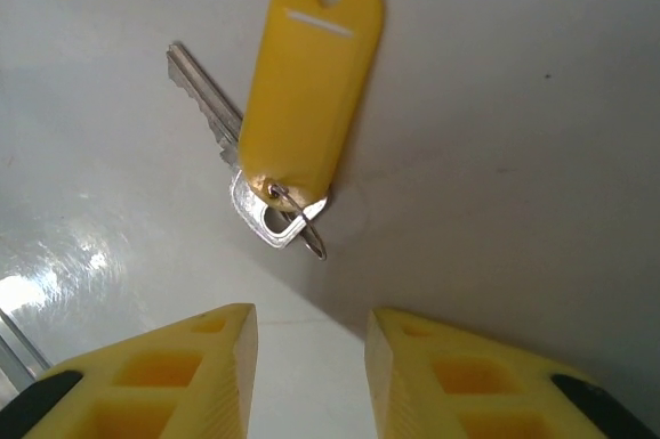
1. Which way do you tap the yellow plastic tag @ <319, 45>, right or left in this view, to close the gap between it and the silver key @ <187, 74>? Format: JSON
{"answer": "left"}
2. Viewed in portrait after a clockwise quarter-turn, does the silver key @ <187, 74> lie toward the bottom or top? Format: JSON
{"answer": "top"}
